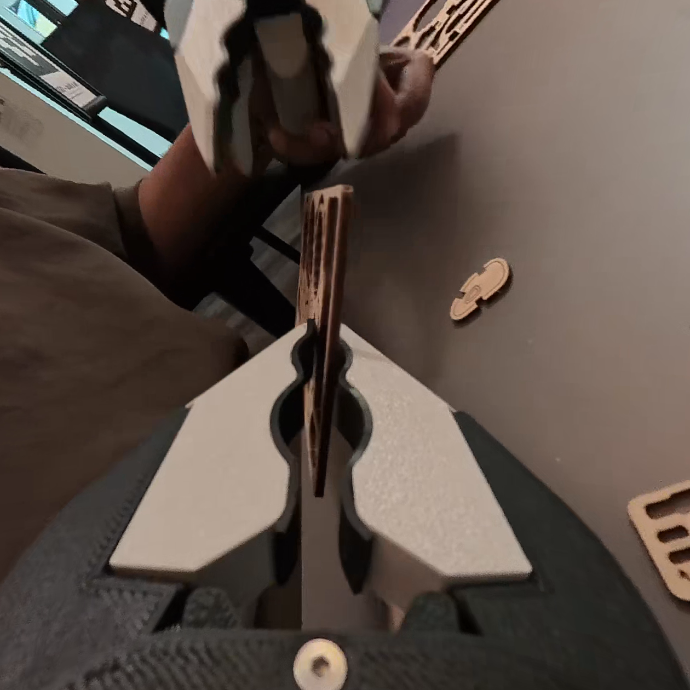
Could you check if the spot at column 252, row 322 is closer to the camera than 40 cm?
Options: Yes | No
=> No
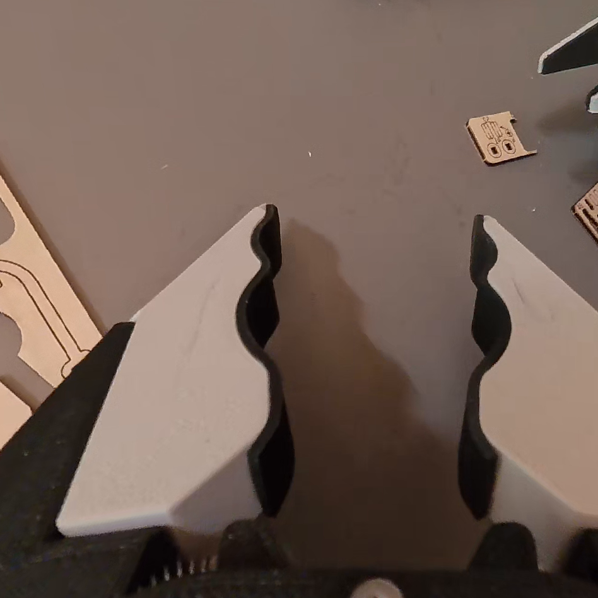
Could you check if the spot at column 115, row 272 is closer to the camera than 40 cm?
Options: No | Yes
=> Yes
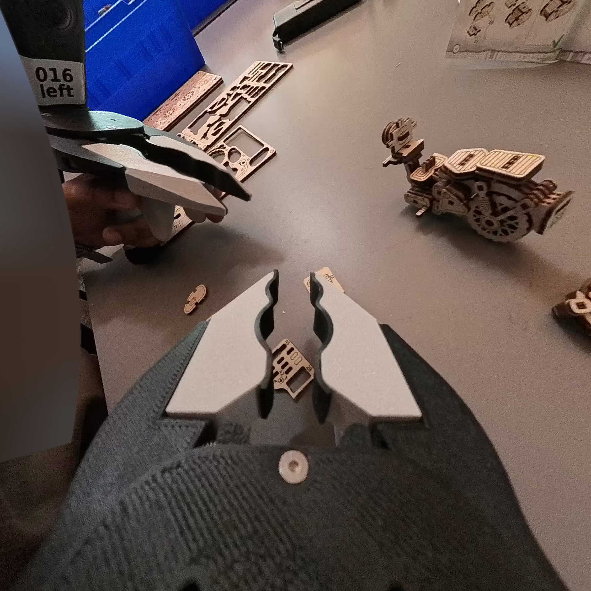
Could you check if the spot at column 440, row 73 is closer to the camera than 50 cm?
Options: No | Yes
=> Yes
